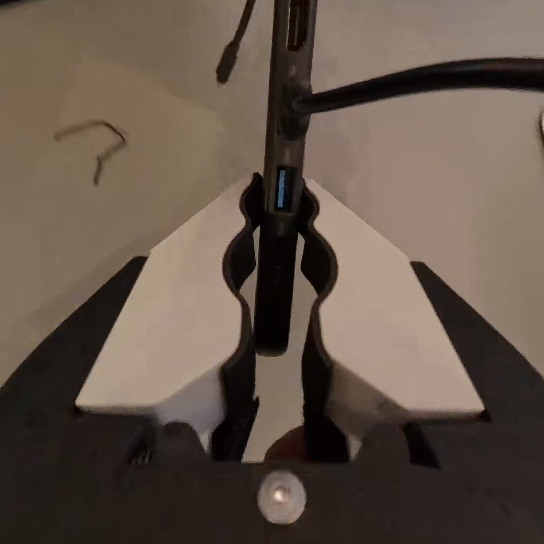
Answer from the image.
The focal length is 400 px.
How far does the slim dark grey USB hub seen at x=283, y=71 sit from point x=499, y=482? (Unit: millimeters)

~95 mm

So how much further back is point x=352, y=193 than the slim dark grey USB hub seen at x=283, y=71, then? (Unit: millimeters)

~181 mm

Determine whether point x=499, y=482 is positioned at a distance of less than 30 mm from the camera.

No

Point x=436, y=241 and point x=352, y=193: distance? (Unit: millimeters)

~67 mm

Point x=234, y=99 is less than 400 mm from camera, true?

Yes

